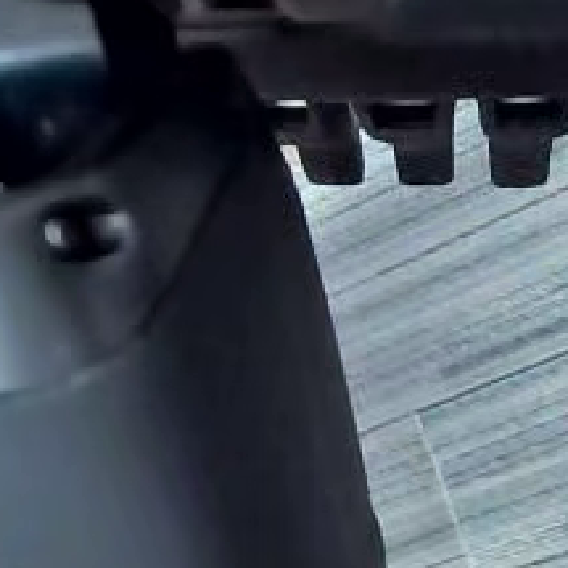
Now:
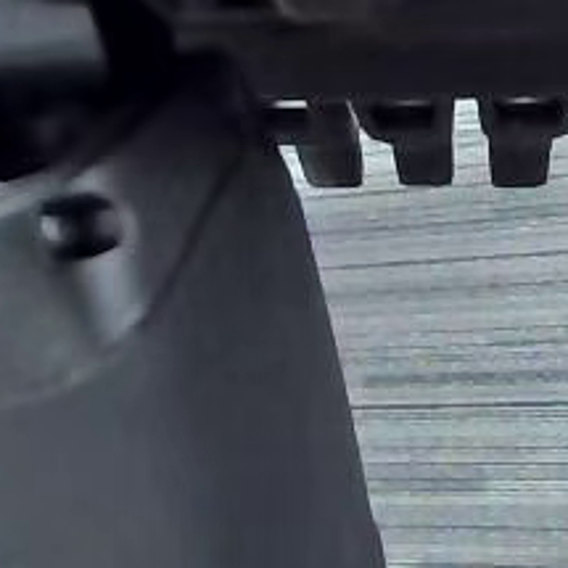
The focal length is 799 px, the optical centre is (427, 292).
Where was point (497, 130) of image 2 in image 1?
on the gripper
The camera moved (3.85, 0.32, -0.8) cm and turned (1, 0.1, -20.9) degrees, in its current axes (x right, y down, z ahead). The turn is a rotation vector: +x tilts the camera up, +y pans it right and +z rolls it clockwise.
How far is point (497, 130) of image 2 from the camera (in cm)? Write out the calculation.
Match in image 1: it moves with the camera, so can't triangulate
Estimated depth: about 9.5 cm
